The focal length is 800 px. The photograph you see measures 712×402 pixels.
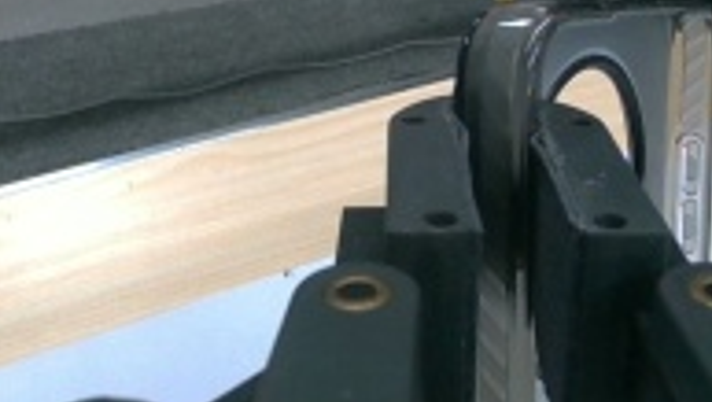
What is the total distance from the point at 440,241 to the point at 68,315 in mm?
258

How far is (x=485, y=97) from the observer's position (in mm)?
106

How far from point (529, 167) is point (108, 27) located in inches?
62.50

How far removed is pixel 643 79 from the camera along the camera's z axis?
117 mm

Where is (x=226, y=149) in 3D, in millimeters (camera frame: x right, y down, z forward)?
(-59, -25, 378)

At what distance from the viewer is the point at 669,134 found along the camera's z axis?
0.401 feet

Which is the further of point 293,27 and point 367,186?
point 293,27

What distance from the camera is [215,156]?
1.224 ft

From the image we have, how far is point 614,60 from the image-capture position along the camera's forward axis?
11.4cm

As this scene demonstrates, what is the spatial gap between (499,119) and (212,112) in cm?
135.0

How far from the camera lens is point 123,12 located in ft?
5.29

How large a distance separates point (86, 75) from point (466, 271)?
148.8 centimetres

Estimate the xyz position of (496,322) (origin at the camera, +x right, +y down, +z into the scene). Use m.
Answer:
(0.018, 0.015, 0.102)

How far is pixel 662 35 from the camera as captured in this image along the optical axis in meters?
0.12

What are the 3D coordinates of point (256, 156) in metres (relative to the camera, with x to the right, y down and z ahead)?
(-0.045, -0.021, 0.375)

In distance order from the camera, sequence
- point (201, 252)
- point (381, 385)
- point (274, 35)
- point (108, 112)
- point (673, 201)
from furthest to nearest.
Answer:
point (274, 35), point (108, 112), point (201, 252), point (673, 201), point (381, 385)

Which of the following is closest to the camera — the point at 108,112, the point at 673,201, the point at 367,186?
the point at 673,201

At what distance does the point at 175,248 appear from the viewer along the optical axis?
333 millimetres

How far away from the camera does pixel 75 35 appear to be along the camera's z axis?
1.55 metres

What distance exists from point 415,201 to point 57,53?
60.97 inches

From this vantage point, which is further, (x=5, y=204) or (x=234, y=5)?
(x=234, y=5)

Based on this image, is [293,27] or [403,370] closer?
[403,370]

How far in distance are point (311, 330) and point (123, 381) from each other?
0.695ft
